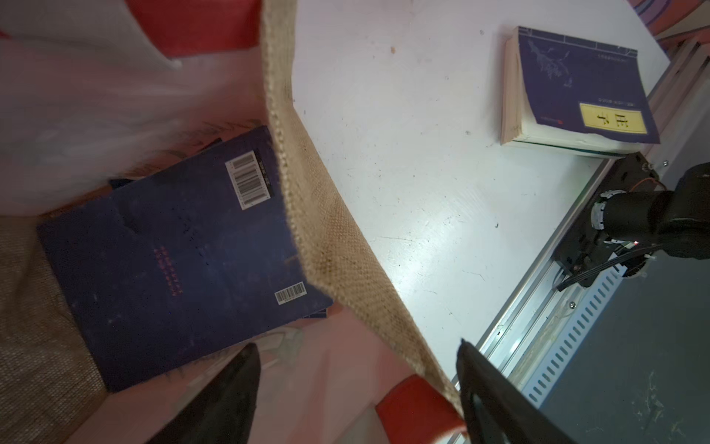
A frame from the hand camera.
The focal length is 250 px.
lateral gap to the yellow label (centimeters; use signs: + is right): 33.4
